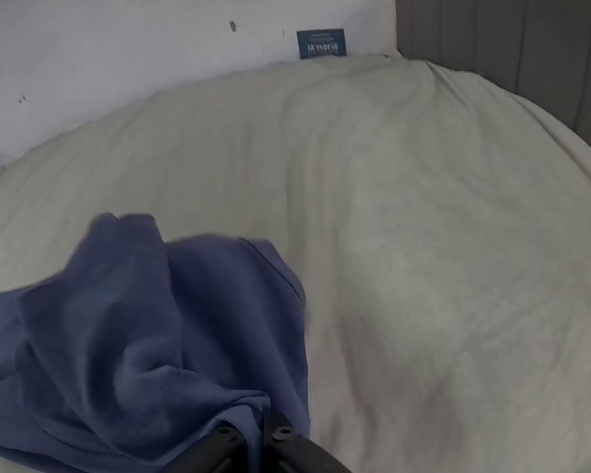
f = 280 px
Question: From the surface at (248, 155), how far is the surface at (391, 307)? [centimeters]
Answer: 23.4 cm

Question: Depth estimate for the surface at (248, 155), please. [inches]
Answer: 12.4 in

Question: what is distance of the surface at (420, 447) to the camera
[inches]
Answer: 4.3 in

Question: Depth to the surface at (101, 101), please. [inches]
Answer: 35.7 in

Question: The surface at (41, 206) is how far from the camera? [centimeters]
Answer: 33.4 cm

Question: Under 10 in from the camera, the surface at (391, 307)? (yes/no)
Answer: Yes

